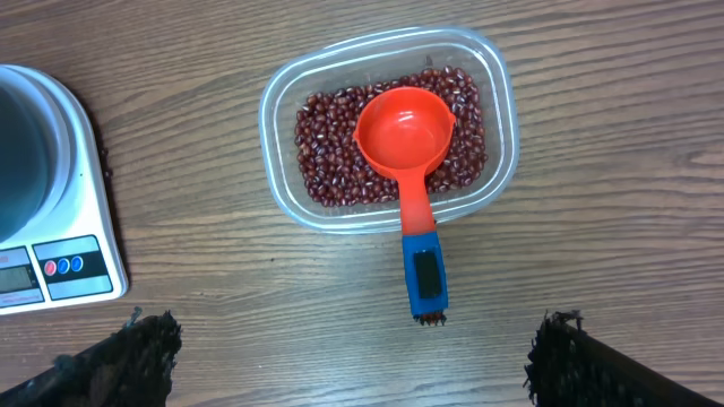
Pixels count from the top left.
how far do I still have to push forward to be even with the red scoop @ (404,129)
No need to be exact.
0.19 meters

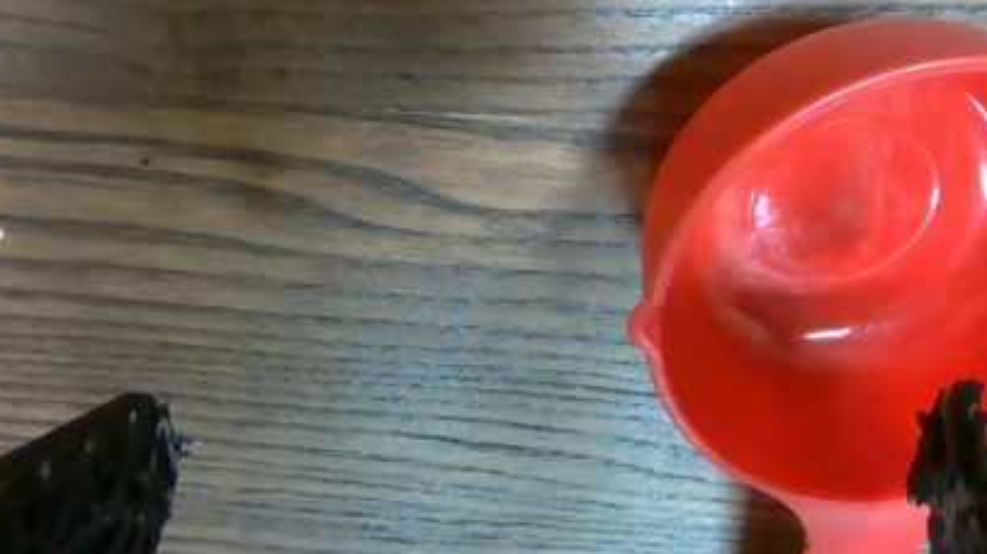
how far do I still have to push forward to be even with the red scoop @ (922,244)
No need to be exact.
0.03 meters

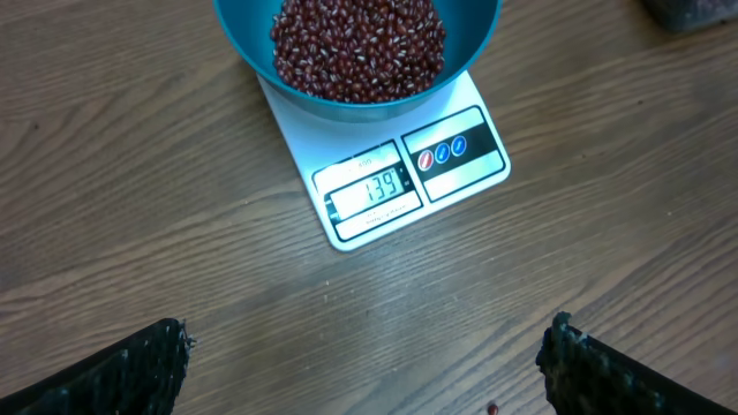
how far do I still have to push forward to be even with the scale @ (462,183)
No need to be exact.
0.20 meters

